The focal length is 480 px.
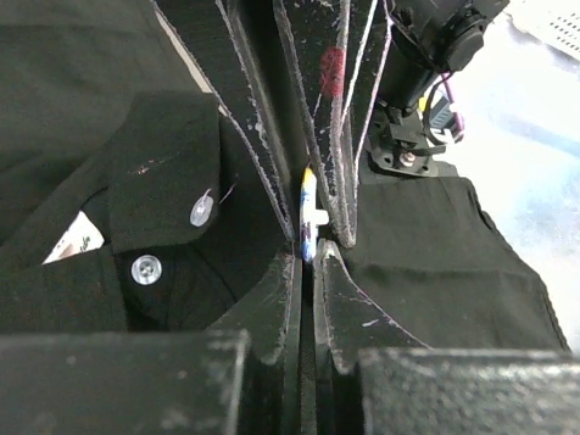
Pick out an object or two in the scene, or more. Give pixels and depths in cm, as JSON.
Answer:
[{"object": "collar", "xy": [167, 168], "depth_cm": 19.2}, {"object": "brooch", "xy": [308, 218], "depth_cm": 13.3}]

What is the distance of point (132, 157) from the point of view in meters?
0.20

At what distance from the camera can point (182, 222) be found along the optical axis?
0.586 ft

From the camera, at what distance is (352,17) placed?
13.7 centimetres

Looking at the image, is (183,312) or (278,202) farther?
(183,312)

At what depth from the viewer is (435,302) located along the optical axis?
342 millimetres

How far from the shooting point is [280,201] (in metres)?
0.14

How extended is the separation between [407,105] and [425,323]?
205 mm

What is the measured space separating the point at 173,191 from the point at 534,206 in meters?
0.41

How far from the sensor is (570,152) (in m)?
0.57

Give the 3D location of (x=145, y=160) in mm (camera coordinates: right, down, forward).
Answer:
(-60, -24, 198)

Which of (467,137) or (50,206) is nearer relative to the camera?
(50,206)

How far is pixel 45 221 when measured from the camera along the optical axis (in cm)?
22.1

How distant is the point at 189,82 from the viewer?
14.34 inches

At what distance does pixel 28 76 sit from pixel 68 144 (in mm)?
58

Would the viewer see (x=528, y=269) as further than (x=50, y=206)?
Yes

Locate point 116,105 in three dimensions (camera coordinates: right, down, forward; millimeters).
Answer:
(-117, -76, 322)

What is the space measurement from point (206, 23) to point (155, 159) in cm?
9.3
